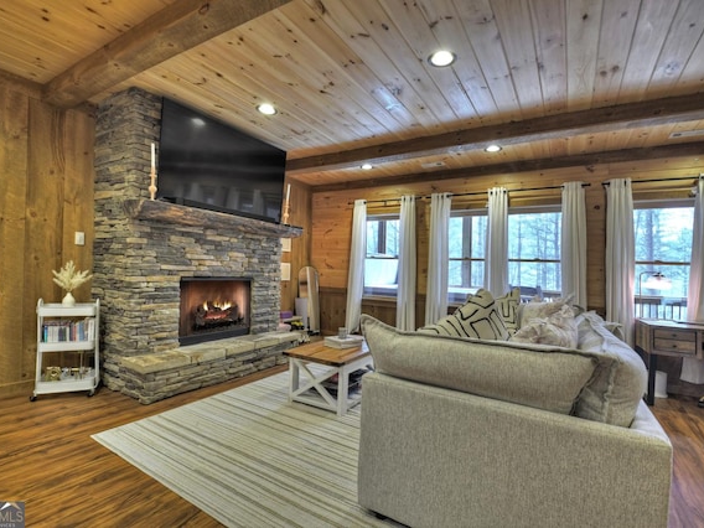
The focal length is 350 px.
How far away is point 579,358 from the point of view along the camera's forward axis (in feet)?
4.19

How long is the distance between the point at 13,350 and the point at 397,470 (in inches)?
131

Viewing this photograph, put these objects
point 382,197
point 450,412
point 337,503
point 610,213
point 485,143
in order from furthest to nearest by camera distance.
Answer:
point 382,197 > point 610,213 > point 485,143 > point 337,503 > point 450,412

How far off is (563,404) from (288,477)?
4.75ft

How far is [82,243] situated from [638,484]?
415 centimetres

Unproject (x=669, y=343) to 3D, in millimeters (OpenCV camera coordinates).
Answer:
(3012, 760, 3433)

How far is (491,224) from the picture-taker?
189 inches

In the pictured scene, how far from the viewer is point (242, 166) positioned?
3821 mm

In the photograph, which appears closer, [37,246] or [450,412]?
[450,412]

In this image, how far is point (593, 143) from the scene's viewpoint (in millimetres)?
4050

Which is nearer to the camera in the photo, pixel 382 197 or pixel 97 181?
pixel 97 181

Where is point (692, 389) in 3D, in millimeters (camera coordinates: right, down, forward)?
(3485, 1292, 3719)

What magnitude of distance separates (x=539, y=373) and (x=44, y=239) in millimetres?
3882

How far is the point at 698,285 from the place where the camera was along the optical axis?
3816 mm

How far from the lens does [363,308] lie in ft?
19.0

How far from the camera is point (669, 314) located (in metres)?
4.08

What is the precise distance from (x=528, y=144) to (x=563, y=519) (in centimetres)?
385

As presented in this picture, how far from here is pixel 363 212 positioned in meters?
5.75

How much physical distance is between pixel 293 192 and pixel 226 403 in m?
3.83

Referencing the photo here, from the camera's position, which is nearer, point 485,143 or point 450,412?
point 450,412

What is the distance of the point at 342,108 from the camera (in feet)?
10.5

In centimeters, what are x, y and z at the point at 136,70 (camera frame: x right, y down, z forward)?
(-147, -133, 236)

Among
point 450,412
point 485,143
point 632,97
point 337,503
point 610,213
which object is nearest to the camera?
point 450,412
